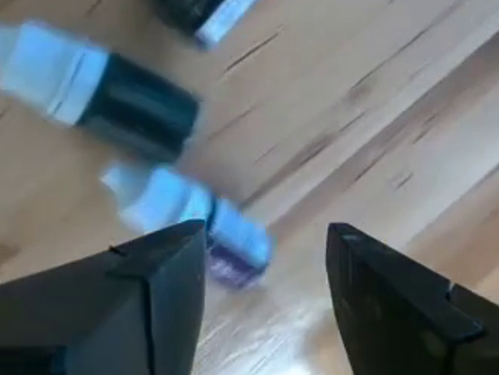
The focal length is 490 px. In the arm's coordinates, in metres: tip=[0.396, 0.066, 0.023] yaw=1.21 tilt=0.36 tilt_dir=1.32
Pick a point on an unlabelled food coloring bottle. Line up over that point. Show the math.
Unlabelled food coloring bottle: at (161, 199)
Spot straight below the gripper: (238, 207)
Error right in the picture ~ -0.020 m
Error up in the picture ~ 0.006 m
Picture right, in the arm's axes = (cos(yaw), sin(yaw)) = (cos(1.21), sin(1.21)) = (0.353, 0.936)
Picture up, in the arm's axes = (-sin(yaw), cos(yaw)) = (-0.936, 0.353)
Move = error right * picture right + error up * picture up = -0.020 * (0.353, 0.936) + 0.006 * (-0.936, 0.353) = (-0.013, -0.017) m
New position = tip + move = (0.396, 0.066) + (-0.013, -0.017) = (0.383, 0.049) m
Length of the move = sqrt((-0.013)**2 + (-0.017)**2) = 0.021 m
Lined up before moving (within 0.02 m)? 0.021 >= 0.02, so no
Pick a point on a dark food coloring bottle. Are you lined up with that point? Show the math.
Dark food coloring bottle: at (76, 81)
Spot straight below the gripper: (238, 207)
Error right in the picture ~ -0.037 m
Error up in the picture ~ 0.036 m
Picture right, in the arm's axes = (cos(yaw), sin(yaw)) = (cos(1.21), sin(1.21)) = (0.353, 0.936)
Picture up, in the arm's axes = (-sin(yaw), cos(yaw)) = (-0.936, 0.353)
Move = error right * picture right + error up * picture up = -0.037 * (0.353, 0.936) + 0.036 * (-0.936, 0.353) = (-0.047, -0.022) m
New position = tip + move = (0.396, 0.066) + (-0.047, -0.022) = (0.349, 0.044) m
Length of the move = sqrt((-0.047)**2 + (-0.022)**2) = 0.052 m
Lined up (within 0.02 m)? 0.052 >= 0.02, so no
